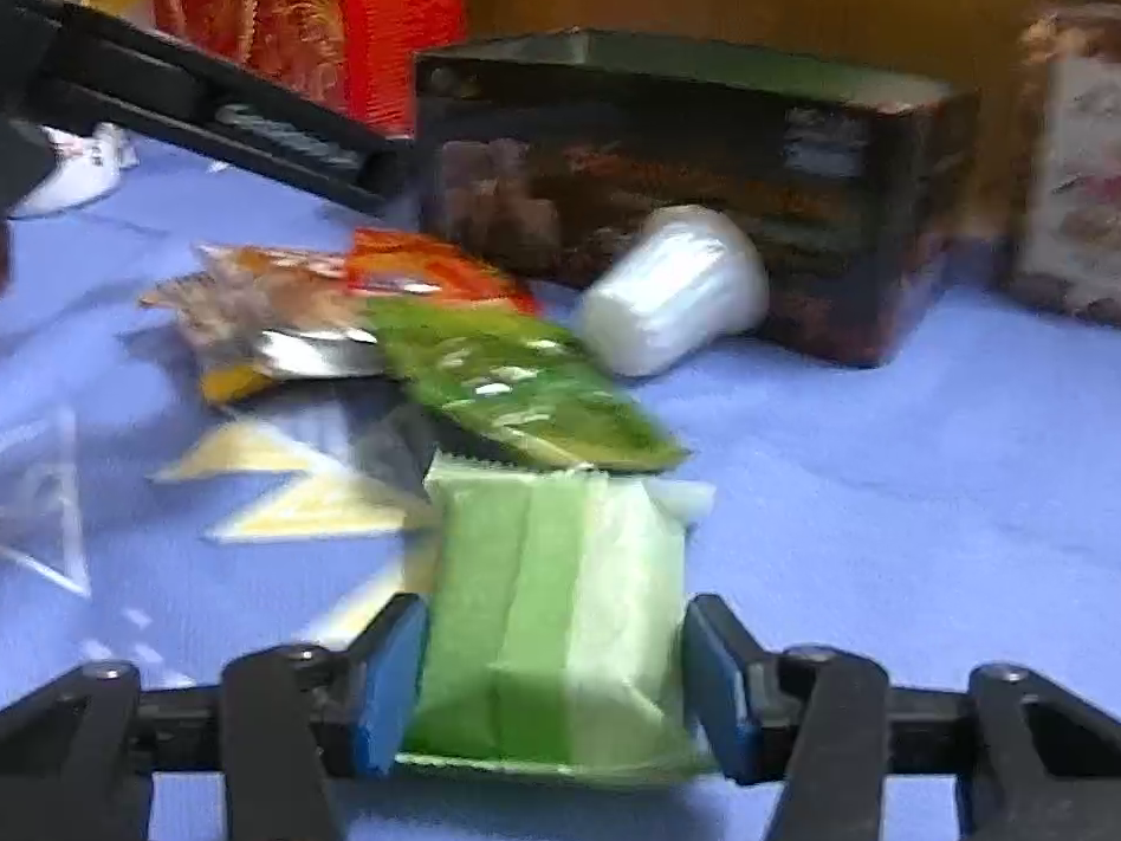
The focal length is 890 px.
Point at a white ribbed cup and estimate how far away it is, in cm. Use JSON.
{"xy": [676, 304], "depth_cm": 24.8}
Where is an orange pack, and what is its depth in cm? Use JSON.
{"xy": [434, 269], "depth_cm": 28.7}
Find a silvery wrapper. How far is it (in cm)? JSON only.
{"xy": [269, 322], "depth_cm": 24.4}
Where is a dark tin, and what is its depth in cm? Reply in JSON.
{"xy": [694, 156], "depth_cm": 26.2}
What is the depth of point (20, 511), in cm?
20.2
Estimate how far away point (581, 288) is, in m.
0.311
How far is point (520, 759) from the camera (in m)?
0.115
